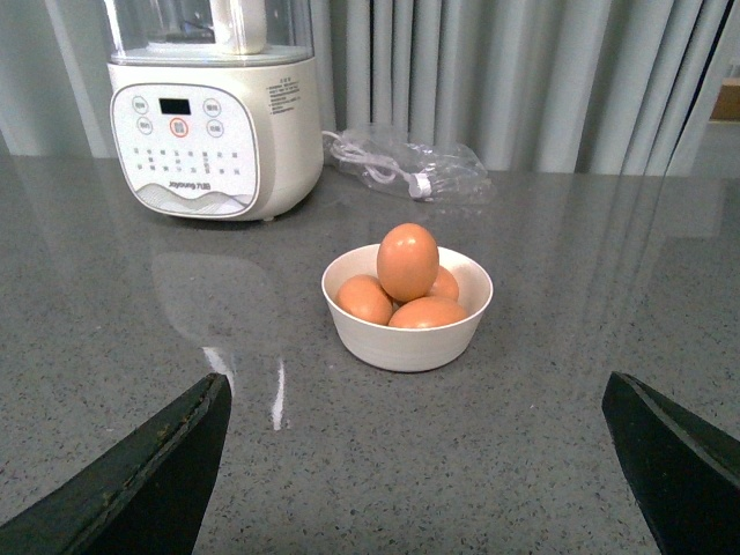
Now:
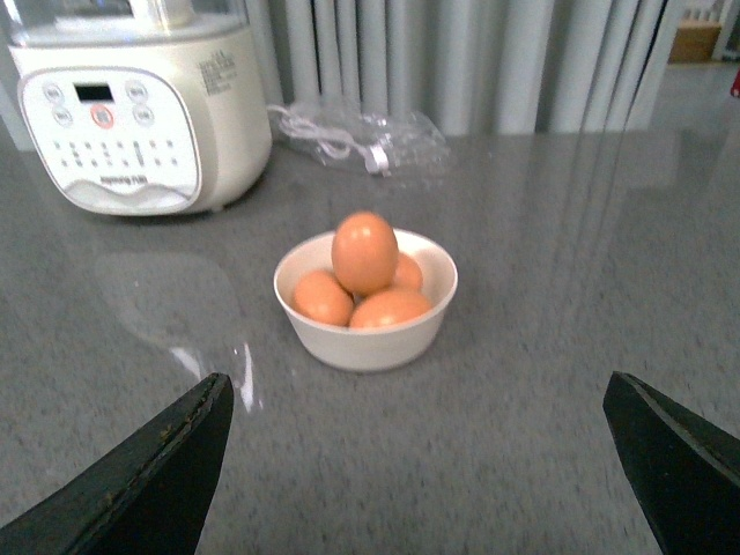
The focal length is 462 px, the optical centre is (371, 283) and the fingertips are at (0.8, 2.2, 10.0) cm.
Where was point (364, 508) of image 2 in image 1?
[391, 489]
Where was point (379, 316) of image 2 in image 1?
[417, 319]
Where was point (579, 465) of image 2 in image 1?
[601, 474]
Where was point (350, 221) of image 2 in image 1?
[397, 230]
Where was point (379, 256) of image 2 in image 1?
[422, 264]
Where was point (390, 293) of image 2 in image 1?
[428, 300]
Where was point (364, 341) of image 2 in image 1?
[402, 340]
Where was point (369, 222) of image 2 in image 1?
[414, 232]
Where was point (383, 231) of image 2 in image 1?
[427, 241]
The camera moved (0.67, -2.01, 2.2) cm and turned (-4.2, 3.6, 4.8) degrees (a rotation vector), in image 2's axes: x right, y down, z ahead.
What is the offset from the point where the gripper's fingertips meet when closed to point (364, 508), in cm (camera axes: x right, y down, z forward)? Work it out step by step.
Same point in image 1: (391, 489)
Lens distortion: small
Corrected for the turn = (391, 489) rotated by (4.2, -3.6, -4.8) degrees = (377, 448)
Shift in y = 448 − 508 = -60 px
Pixels from centre = 448 − 283 = 165 px
Depth = (focal length × move down − pixels from centre × move ahead) / shift = (462 × (-2.01) − 165 × 2.2) / (-60) = (-928.62 − 363) / (-60) = -1291.62 / (-60) = 21.5 cm
Right of the camera = (x − centre x) × depth / focal length = (364 − 371) × 21.5 / 462 = -0.3 cm
Down from the camera = (y − centre y) × depth / focal length = (508 − 283) × 21.5 / 462 = 10.5 cm
From the fingertips = (right, down, depth) − fingertips = (-0.3, 10.5, 21.5) − (0.8, 2.2, 10.0) = (-1.1, 8.3, 11.5) cm
Between the fingers? no
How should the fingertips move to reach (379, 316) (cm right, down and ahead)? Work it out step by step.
Same point in image 1: (417, 319)
Lens distortion: small
Corrected for the turn = (417, 319) rotated by (4.2, -3.6, -4.8) degrees = (389, 282)
Shift in y = 282 − 316 = -34 px
Pixels from centre = 282 − 283 = -1 px
Depth = (focal length × move down − pixels from centre × move ahead) / shift = (462 × (-2.01) − (-1) × 2.2) / (-34) = (-928.62 − (-2.2)) / (-34) = -926.42 / (-34) = 27.2 cm
Right of the camera = (x − centre x) × depth / focal length = (379 − 371) × 27.2 / 462 = 0.5 cm
Down from the camera = (y − centre y) × depth / focal length = (316 − 283) × 27.2 / 462 = 1.9 cm
From the fingertips = (right, down, depth) − fingertips = (0.5, 1.9, 27.2) − (0.8, 2.2, 10.0) = (-0.3, -0.3, 17.2) cm
Between the fingers? no
